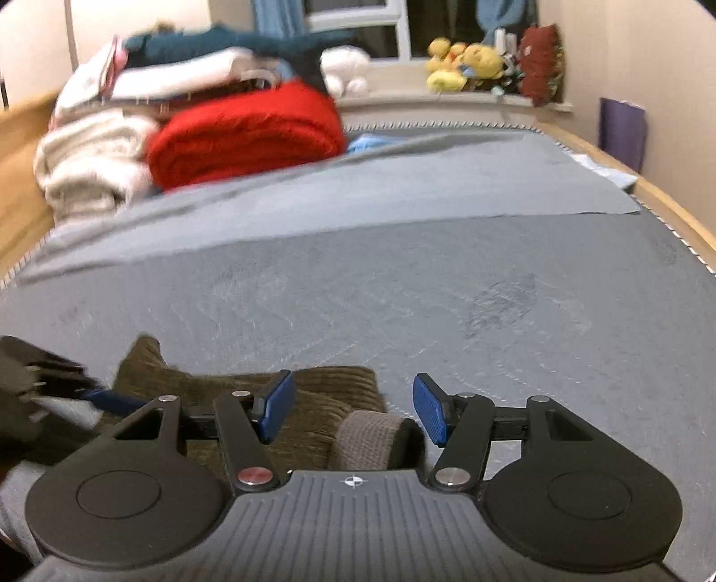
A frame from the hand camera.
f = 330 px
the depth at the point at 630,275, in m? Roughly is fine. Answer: about 0.42 m
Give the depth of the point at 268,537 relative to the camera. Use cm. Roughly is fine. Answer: about 4 cm
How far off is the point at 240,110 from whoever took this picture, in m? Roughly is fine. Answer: about 0.73 m
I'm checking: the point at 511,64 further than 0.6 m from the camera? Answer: yes
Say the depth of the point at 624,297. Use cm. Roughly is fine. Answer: about 39 cm
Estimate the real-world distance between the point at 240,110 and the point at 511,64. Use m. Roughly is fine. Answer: about 1.15 m
